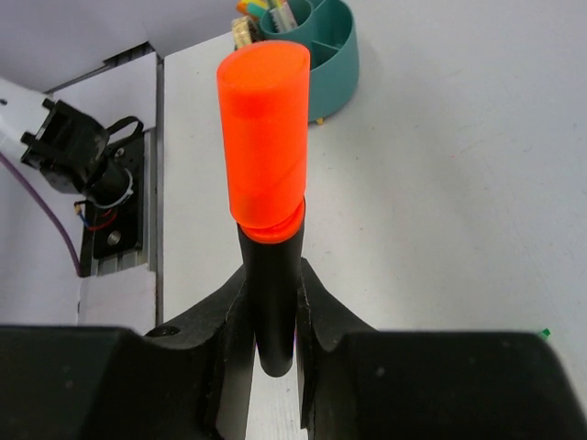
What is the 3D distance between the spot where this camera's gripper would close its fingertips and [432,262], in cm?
25.9

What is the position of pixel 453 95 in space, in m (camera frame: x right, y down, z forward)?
(0.199, -0.161, 0.444)

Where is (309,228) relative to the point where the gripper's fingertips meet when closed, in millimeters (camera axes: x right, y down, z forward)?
(24, -13, 267)

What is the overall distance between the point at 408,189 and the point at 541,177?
0.13m

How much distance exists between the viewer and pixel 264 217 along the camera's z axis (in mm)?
76

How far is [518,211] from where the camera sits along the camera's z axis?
36.2 centimetres

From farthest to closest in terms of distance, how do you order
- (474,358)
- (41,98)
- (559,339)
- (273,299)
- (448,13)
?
(448,13) → (41,98) → (559,339) → (273,299) → (474,358)

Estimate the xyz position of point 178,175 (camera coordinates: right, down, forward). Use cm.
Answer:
(-16.4, -7.1, 50.9)

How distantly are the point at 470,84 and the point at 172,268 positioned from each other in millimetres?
434

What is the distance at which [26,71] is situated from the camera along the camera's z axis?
2.179 ft

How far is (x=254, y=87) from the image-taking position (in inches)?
2.24

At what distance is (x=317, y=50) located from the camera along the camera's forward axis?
0.42m

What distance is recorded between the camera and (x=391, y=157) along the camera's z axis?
16.89 inches

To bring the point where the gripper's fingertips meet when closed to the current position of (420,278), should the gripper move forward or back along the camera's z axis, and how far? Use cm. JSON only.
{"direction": "forward", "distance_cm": 20.9}

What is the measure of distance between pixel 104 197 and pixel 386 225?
364 millimetres

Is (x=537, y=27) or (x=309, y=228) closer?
(x=309, y=228)

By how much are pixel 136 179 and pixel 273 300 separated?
47.9 centimetres

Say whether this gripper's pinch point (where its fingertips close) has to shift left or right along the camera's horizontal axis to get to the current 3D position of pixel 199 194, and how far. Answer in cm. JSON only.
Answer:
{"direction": "left", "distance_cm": 12.0}

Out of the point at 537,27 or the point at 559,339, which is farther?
the point at 537,27

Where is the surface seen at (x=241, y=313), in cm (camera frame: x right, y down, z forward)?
(-1.3, 2.3, 9.3)

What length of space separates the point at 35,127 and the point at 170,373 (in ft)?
1.43

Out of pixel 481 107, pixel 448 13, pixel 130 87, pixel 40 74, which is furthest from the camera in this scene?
pixel 40 74

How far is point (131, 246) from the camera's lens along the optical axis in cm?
46.7

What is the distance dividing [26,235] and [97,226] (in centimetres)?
15.7

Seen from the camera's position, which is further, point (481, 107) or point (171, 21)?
point (171, 21)

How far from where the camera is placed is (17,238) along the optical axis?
0.54m

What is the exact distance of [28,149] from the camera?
372mm
